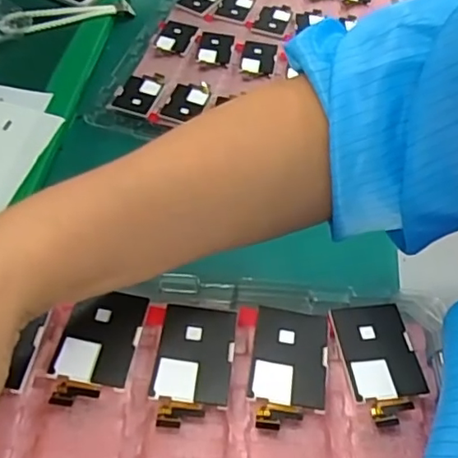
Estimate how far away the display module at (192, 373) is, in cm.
25.9
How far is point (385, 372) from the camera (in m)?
0.26
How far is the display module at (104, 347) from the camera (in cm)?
25.9
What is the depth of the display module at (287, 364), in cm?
26.1
